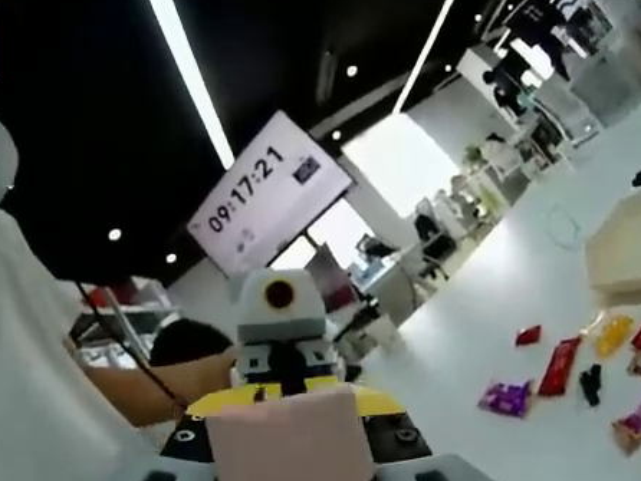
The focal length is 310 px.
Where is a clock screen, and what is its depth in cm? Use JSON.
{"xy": [268, 190], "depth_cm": 101.1}
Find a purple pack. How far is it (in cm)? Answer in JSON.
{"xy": [502, 397], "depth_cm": 25.4}
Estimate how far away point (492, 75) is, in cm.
300.3
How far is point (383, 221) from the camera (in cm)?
512.5
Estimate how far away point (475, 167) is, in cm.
369.3
